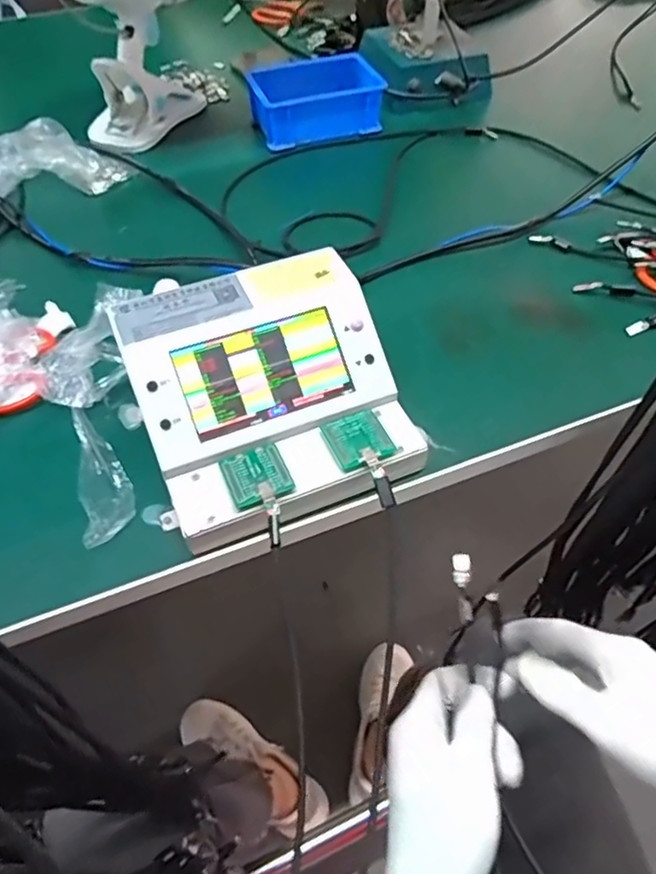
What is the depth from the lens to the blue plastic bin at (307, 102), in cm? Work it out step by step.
Opposite edges: (251, 111), (386, 86)
True span across the view ≈ 16.0 cm
Span in the image = √((386 - 251)² + (111 - 86)²) = 137 px
Focal length ≈ 620 px
Depth = focal length × true span / span in the image = 620 × 16.0 / 137 = 72.4 cm
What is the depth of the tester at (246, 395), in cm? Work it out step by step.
Opposite edges: (217, 276), (306, 516)
True span across the view ≈ 17.5 cm
Span in the image = √((306 - 217)² + (516 - 276)²) = 256 px
Depth = focal length × true span / span in the image = 620 × 17.5 / 256 = 42.4 cm
